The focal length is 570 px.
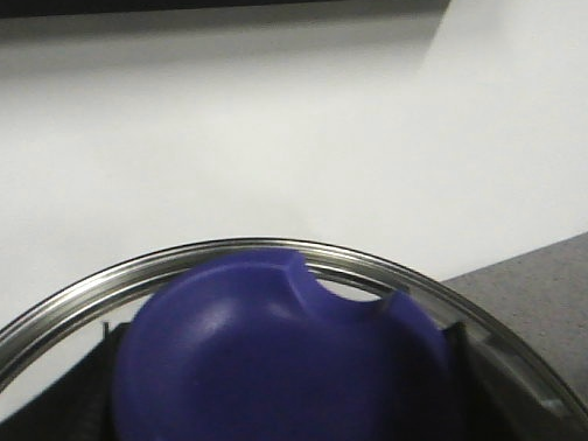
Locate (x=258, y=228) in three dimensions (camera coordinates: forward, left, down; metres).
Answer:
(0.447, 0.028, 0.006)

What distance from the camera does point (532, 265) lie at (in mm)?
633

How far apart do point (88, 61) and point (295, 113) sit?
0.15 m

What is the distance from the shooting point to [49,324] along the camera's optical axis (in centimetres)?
16.2

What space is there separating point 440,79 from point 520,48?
0.301ft

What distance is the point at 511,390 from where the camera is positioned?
0.293ft

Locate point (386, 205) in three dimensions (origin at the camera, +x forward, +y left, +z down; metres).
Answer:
(0.511, -0.082, -0.013)

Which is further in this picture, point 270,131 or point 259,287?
point 270,131

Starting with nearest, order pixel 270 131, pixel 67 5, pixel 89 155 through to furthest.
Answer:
pixel 67 5, pixel 89 155, pixel 270 131

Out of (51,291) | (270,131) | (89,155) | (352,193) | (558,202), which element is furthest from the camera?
(558,202)

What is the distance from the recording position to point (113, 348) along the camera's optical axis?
9.8cm

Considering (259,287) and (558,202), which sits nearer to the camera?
(259,287)

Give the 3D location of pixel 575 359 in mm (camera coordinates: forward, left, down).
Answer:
(512, -246, 121)

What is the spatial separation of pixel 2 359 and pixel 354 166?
0.35 meters

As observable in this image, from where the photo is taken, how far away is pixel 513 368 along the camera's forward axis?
0.600ft

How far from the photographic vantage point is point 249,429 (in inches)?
3.69

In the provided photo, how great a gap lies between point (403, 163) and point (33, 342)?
386mm

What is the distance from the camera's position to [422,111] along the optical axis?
48.3cm

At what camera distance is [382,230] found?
521 millimetres

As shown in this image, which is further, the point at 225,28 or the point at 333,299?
the point at 225,28

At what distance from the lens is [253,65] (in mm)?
386

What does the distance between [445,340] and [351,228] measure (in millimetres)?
397

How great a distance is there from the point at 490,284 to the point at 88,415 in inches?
22.32
